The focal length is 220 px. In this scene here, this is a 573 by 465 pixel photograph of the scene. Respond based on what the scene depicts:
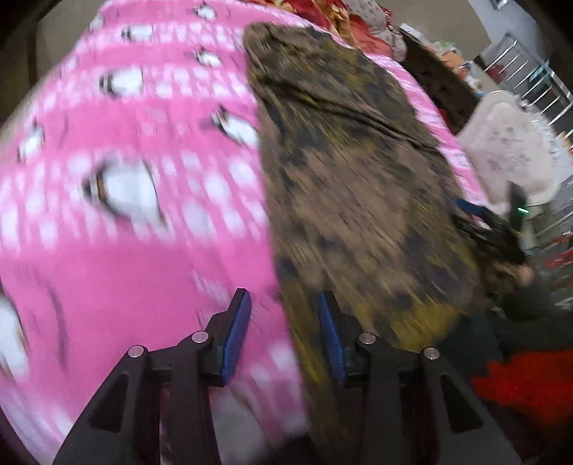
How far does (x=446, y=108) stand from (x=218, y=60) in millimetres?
1336

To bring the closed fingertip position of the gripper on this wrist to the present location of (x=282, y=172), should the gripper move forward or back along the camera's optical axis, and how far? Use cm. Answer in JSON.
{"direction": "forward", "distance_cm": 3.3}

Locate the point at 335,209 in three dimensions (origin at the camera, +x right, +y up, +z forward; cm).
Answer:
(3.8, 2.4, 16.8)

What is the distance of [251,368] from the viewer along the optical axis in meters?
0.10

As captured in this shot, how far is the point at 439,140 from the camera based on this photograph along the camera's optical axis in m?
0.42

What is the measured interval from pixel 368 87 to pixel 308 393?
0.43 m

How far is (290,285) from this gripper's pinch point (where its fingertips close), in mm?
8

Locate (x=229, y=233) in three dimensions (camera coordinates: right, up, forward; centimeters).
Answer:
(-3.4, 0.4, 12.8)

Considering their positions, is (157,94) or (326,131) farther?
(326,131)

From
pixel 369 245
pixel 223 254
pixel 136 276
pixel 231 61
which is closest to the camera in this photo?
pixel 136 276

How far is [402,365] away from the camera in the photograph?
6.1 centimetres

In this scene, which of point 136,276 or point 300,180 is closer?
point 136,276

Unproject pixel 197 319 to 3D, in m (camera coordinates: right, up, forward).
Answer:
(-0.045, -0.040, 0.099)

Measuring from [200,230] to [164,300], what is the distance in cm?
4.6

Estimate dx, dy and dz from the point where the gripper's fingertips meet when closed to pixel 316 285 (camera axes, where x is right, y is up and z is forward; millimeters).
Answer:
(19, 6, 7)

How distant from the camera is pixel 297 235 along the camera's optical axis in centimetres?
14.7

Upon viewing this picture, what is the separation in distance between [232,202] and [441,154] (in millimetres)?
445

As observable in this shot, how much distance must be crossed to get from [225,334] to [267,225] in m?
0.08

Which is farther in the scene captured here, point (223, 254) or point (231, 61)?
point (231, 61)

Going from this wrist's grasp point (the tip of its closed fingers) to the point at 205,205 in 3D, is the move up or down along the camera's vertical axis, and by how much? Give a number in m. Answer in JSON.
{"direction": "up", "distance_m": 0.056}

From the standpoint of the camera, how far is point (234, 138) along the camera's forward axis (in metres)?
0.15

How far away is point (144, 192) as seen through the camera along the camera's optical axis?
0.359ft

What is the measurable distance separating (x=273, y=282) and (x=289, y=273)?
0.01 metres

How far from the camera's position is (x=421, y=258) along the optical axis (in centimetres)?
19.1

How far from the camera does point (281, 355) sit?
0.11 m

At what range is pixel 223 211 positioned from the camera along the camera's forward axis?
0.13 meters

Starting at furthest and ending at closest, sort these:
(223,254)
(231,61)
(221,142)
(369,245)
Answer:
1. (231,61)
2. (369,245)
3. (221,142)
4. (223,254)
